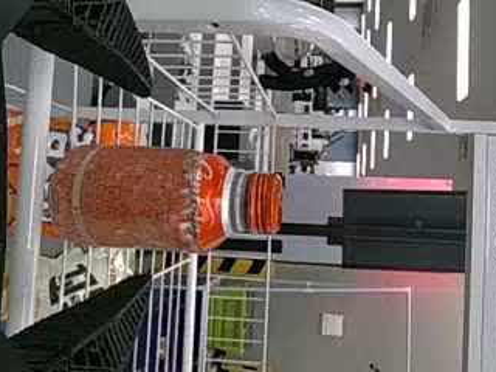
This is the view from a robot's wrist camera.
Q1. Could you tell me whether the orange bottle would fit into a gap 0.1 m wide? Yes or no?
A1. yes

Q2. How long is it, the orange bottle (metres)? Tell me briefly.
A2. The object referred to as the orange bottle is roughly 0.130 m long.

